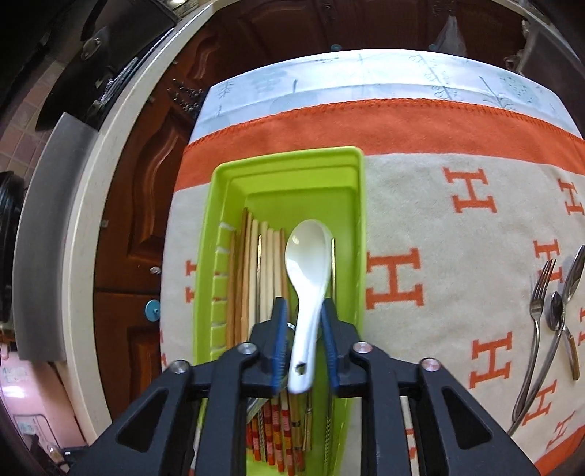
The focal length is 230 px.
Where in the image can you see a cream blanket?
[457, 278]

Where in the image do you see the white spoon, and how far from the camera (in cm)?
(305, 278), 12.9 cm

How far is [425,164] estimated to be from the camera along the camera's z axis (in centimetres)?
16.8

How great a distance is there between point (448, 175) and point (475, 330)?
5.27 inches

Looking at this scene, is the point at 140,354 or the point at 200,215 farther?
the point at 140,354

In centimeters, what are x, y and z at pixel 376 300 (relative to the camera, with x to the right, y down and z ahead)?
(5.6, 3.7, 16.1)

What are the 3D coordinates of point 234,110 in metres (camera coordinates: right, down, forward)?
(-0.092, -0.191, 0.251)

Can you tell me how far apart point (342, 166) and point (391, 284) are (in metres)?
0.095

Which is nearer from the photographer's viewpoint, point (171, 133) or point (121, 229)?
point (121, 229)

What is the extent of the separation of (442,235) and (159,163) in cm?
44.2

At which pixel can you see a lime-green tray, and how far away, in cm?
(360, 220), 13.1 cm

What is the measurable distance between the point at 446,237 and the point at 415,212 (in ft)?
0.110

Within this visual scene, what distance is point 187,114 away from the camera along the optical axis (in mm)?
374

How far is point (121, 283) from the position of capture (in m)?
0.254

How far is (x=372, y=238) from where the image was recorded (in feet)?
0.560

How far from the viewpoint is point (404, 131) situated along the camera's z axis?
0.178 metres

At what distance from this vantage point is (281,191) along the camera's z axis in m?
0.197

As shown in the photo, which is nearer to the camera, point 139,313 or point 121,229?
point 121,229

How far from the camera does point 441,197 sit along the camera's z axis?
15.9 centimetres

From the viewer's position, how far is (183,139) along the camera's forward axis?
0.382 meters
